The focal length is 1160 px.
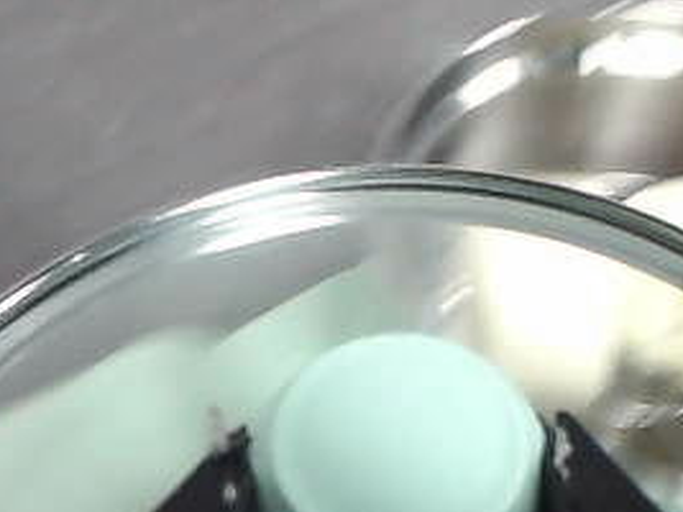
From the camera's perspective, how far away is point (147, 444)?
0.577 ft

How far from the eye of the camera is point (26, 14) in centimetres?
53.4

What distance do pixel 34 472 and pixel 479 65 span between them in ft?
0.60

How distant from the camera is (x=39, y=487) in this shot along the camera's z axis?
0.17 m

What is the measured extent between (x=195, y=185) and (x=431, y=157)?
0.617 feet

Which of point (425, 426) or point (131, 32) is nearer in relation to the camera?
point (425, 426)

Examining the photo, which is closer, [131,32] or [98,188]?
[98,188]

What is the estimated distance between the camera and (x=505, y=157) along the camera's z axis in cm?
32.7

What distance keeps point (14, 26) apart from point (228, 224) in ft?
1.25

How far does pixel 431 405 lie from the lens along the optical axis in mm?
112

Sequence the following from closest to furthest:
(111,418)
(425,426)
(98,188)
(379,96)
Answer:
(425,426) → (111,418) → (98,188) → (379,96)

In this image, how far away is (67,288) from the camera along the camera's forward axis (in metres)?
0.18

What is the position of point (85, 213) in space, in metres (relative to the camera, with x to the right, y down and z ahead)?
(-0.101, -0.017, 0.463)

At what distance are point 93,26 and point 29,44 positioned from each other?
0.096ft

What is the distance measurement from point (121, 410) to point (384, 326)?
44 mm

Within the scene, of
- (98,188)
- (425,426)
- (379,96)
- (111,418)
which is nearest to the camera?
(425,426)

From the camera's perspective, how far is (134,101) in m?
0.50

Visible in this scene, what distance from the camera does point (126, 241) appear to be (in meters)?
0.18

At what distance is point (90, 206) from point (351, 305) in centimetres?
29.7

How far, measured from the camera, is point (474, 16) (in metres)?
0.55

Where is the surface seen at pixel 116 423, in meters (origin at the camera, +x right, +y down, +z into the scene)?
(-0.033, 0.025, 0.176)

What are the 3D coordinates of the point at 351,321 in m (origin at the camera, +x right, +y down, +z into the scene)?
(0.002, 0.010, 0.188)

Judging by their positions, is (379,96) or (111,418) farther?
(379,96)
